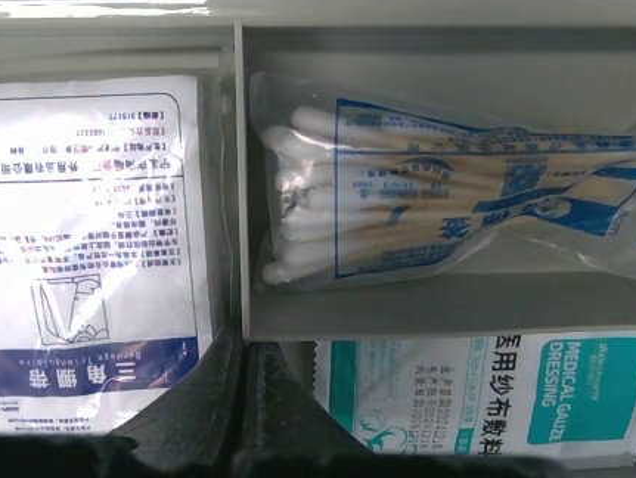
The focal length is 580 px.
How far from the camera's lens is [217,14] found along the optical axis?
0.420 ft

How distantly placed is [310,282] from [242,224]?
29 millimetres

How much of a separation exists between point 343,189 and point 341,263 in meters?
0.019

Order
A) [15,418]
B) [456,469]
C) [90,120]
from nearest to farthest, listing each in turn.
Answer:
1. [456,469]
2. [90,120]
3. [15,418]

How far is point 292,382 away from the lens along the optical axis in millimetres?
101

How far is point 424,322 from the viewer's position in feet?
0.472

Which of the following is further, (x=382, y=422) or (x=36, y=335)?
(x=382, y=422)

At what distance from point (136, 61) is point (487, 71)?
94 millimetres

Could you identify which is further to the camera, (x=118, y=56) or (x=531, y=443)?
(x=531, y=443)

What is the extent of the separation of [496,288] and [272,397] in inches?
3.43

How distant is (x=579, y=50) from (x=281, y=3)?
0.281ft

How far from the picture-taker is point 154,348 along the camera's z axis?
0.150 m

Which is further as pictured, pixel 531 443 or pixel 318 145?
pixel 531 443

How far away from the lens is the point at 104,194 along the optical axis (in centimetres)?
13.6

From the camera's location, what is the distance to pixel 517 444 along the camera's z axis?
0.175 metres

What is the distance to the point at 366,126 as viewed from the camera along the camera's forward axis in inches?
5.60

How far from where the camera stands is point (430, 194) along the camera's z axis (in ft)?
0.482

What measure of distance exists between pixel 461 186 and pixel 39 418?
130 mm

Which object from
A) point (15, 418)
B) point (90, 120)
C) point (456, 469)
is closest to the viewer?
point (456, 469)

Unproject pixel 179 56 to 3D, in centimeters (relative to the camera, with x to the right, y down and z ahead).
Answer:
(-3.6, -4.7, 14.8)

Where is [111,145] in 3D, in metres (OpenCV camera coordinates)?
(-0.048, -0.022, 0.133)

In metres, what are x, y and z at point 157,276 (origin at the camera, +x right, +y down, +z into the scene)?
(-0.041, 0.010, 0.144)

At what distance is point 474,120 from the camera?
0.155 metres
